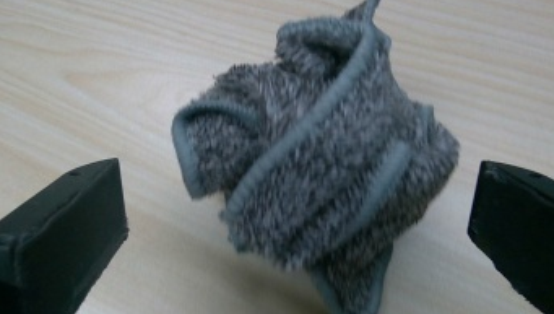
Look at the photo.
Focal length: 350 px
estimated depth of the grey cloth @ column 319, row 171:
0.099m
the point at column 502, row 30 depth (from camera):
0.217m
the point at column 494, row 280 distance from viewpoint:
0.151m
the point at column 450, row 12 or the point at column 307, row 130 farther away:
the point at column 450, row 12
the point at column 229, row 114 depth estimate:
0.108m
